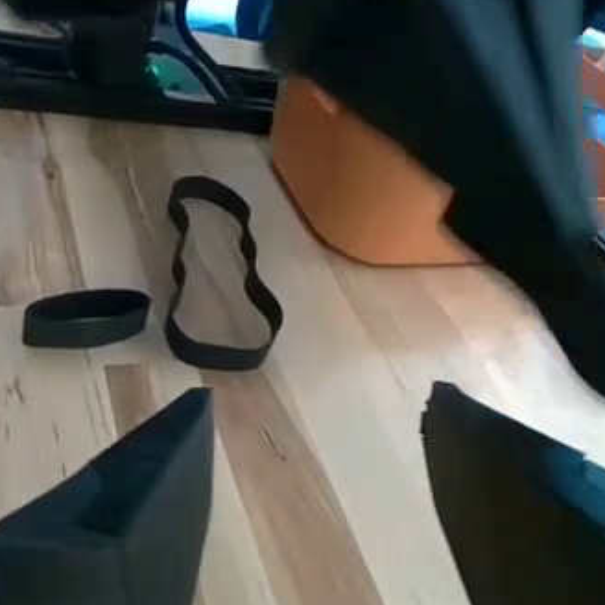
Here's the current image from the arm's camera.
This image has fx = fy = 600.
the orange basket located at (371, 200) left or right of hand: right
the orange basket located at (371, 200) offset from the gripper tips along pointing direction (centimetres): 25.7
